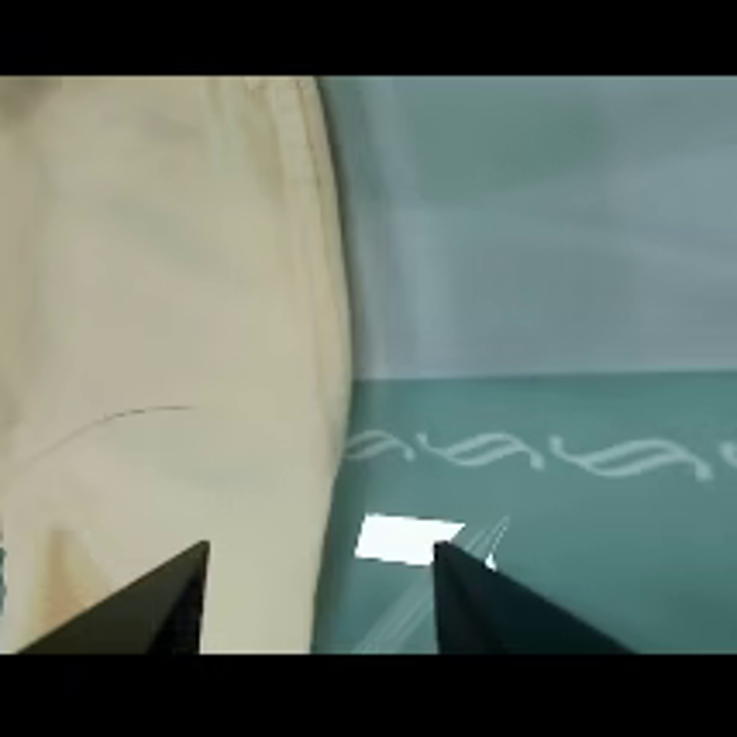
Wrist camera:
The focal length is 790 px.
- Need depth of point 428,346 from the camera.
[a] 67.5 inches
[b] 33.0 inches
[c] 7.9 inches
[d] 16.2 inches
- [c] 7.9 inches
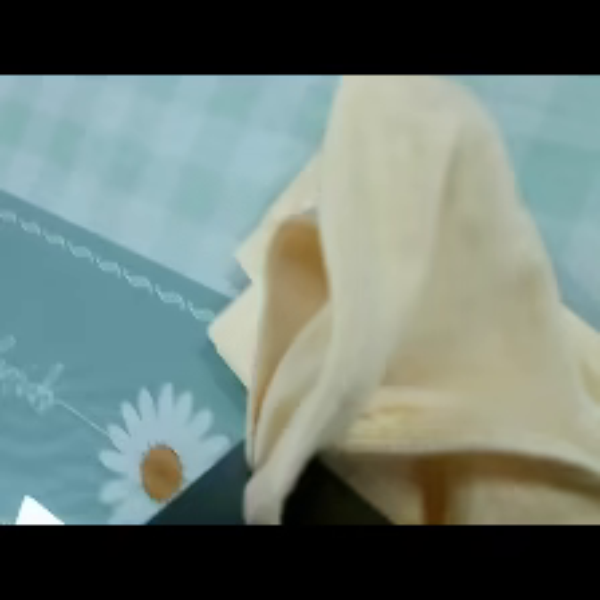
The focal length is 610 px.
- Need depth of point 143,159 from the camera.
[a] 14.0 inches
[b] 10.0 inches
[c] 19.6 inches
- [c] 19.6 inches
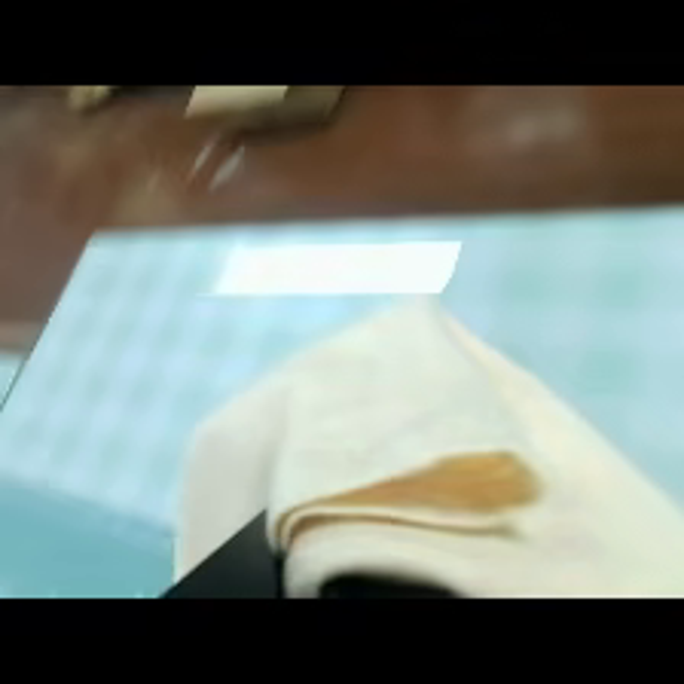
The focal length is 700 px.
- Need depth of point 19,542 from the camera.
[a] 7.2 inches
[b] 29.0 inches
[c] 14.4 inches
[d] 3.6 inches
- [b] 29.0 inches
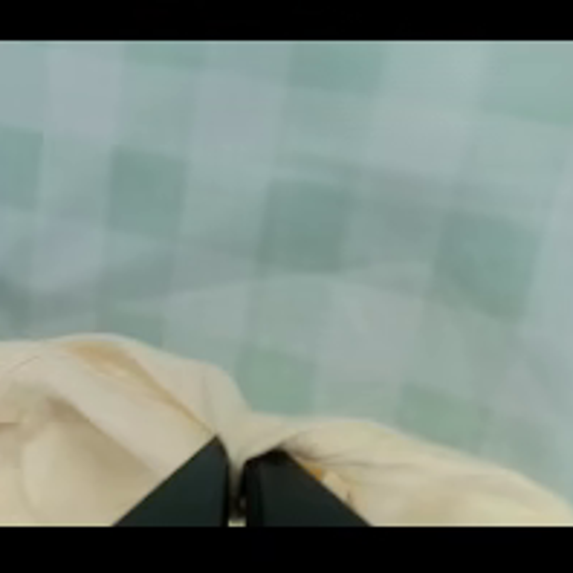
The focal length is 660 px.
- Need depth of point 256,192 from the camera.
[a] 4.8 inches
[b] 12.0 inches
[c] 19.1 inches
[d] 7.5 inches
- [b] 12.0 inches
